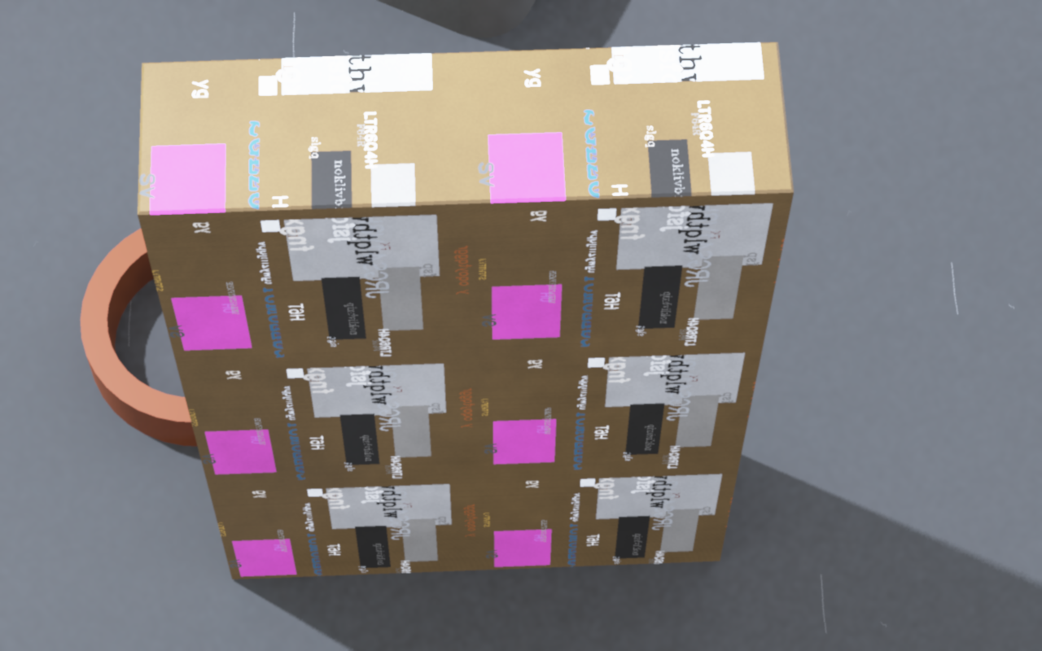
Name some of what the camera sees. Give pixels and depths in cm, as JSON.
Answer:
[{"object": "box", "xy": [467, 299], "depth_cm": 82.4}]

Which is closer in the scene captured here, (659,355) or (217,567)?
(659,355)

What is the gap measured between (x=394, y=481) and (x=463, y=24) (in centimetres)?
27.3

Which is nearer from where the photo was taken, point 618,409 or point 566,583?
point 618,409

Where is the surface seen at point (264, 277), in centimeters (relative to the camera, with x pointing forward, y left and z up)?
(80.5, 8.0, 1.5)

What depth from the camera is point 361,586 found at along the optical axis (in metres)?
1.032

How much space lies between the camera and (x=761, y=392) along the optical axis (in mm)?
1072

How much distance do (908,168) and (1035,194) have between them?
5.6 centimetres

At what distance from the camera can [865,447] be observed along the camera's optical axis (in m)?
1.061

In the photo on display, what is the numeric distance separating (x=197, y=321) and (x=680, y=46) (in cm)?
18.0

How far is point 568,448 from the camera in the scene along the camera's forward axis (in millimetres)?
932

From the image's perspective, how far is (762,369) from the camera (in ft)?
3.534

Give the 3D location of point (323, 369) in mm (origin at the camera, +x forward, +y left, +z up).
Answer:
(865, 67, -15)

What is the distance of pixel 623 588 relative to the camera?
3.386 ft

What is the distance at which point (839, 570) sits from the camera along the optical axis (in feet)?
3.399

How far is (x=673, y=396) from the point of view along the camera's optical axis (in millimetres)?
896

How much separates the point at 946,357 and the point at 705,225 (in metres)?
0.320

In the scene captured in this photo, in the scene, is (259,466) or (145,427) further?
(145,427)
